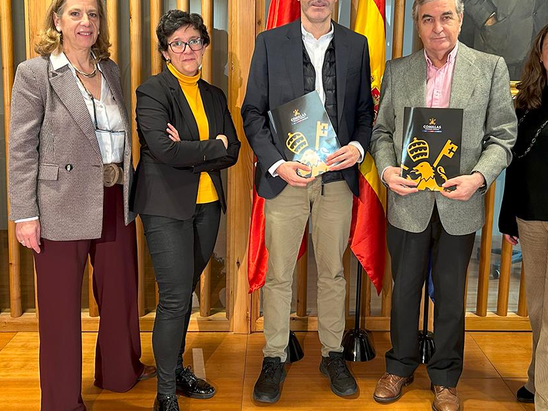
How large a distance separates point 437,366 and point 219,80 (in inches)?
78.7

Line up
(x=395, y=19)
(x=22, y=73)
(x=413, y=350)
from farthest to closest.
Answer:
(x=395, y=19), (x=413, y=350), (x=22, y=73)

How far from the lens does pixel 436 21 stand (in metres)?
2.45

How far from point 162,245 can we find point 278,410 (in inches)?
37.4

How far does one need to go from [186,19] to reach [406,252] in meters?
1.36

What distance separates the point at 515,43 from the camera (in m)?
3.37

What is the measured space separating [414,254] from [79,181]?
1450 millimetres

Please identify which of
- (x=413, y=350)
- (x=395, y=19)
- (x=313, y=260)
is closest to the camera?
(x=413, y=350)

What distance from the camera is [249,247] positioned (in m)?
3.26

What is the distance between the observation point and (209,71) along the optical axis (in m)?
3.36

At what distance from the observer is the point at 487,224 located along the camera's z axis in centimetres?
351

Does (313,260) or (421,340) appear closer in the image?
(421,340)

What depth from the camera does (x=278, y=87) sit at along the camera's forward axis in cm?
265

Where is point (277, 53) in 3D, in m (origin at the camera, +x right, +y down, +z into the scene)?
(0.02, -0.68, 2.65)

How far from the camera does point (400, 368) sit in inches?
111

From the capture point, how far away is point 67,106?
2.36 metres

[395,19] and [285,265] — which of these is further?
[395,19]

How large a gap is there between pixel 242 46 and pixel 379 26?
762mm

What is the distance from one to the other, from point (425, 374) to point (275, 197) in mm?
1245

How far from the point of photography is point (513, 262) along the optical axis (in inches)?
173

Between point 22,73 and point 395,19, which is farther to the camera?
point 395,19

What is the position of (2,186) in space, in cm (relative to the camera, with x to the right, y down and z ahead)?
(-170, -12, 384)

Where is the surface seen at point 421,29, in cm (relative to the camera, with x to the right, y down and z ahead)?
(64, -76, 254)
